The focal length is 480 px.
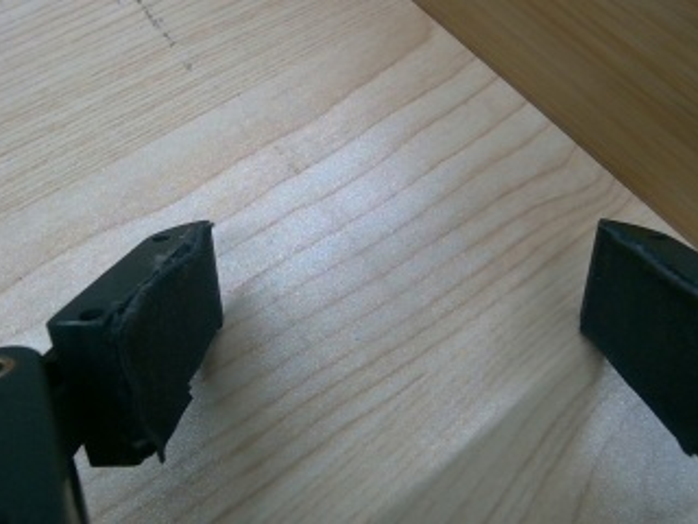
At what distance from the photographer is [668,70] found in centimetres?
8.7

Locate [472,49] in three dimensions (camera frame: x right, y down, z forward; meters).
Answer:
(0.034, -0.059, 0.130)

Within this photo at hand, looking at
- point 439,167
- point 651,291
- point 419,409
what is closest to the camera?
point 651,291

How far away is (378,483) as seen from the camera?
0.087 metres

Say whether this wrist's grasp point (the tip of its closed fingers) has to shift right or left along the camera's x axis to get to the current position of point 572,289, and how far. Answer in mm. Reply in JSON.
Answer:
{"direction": "right", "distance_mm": 34}

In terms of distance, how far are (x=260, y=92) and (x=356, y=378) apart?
8.0 centimetres

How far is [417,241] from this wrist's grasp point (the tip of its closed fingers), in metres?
0.008

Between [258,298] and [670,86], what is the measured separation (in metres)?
0.093

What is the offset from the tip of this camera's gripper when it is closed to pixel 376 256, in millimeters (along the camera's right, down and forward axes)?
(-9, -3, -5)

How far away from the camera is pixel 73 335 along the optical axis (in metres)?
0.062

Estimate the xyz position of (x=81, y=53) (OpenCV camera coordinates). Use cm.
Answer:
(-7.5, -5.8, 13.5)

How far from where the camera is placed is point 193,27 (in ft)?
0.453

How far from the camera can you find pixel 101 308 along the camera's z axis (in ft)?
0.212

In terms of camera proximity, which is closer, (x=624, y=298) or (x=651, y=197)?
(x=624, y=298)

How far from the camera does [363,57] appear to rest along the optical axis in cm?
13.2

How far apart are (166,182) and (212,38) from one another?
0.161 ft

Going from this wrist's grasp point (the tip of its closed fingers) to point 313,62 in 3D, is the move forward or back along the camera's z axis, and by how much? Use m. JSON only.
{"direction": "forward", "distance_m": 0.020}

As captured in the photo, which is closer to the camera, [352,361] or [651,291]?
[651,291]

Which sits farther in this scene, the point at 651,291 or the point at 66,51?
the point at 66,51

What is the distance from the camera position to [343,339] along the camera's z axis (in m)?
0.098

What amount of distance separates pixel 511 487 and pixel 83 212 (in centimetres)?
11.0

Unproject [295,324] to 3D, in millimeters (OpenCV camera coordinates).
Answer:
(-11, 13, 100)

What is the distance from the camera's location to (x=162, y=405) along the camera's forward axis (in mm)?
71

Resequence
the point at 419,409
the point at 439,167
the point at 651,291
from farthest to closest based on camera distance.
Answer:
the point at 439,167, the point at 419,409, the point at 651,291

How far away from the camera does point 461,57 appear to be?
131 mm

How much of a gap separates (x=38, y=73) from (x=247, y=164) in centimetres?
6.8

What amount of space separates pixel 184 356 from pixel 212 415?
20 mm
